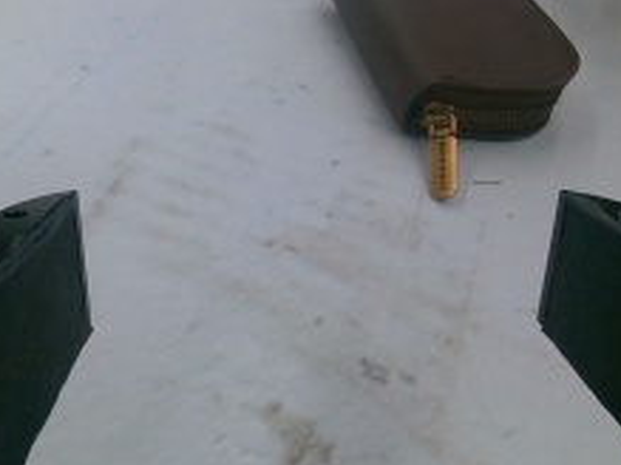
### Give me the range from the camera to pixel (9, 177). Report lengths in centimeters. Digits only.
19.2

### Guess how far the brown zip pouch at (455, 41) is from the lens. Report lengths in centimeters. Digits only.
24.9

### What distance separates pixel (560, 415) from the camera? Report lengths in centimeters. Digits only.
18.0

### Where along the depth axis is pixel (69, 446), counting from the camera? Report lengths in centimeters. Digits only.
14.4

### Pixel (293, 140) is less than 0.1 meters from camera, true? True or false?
false

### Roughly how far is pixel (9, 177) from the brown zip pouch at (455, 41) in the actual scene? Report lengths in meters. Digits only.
0.175

